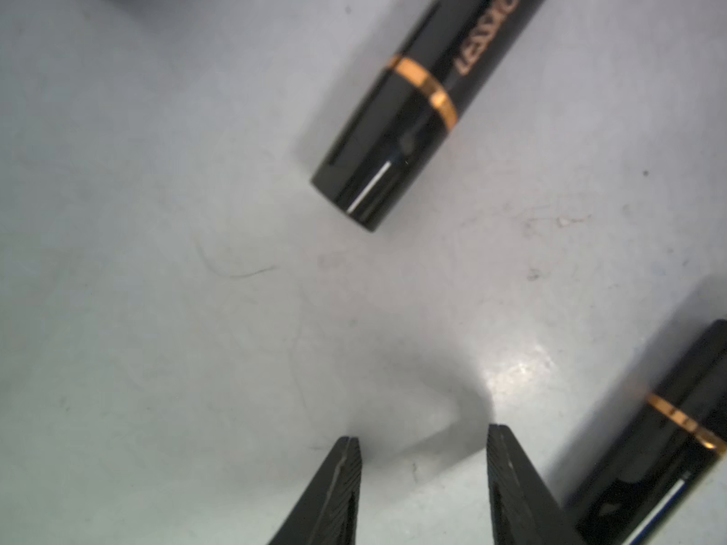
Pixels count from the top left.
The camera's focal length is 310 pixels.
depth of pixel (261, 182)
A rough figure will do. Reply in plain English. About 8 centimeters from the camera.
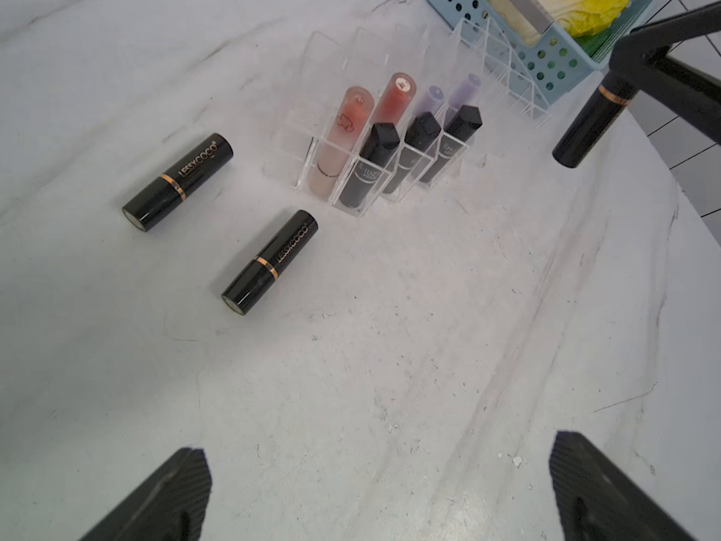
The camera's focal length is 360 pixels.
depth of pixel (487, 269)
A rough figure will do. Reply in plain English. About 33 centimeters from the camera.
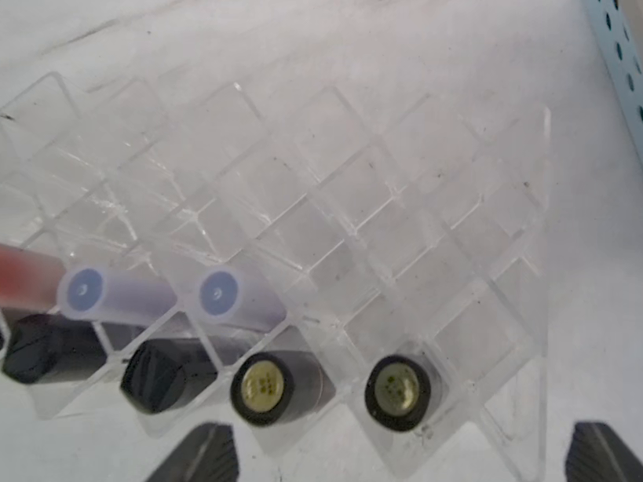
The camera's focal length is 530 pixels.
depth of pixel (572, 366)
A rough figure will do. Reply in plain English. About 22 centimeters from the camera.
